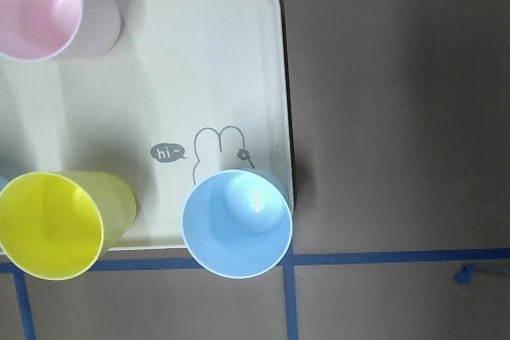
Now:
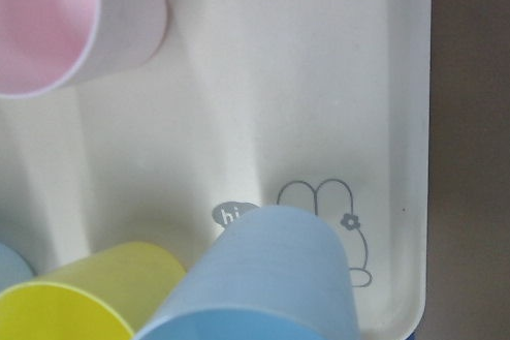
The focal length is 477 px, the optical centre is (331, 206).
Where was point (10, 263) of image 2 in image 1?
out of view
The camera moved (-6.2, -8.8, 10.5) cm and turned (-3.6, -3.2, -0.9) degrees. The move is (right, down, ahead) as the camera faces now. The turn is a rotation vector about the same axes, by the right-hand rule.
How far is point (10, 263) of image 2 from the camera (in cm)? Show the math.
Match in image 1: out of view, so can't triangulate
Depth by eye ≈ 28.9 cm
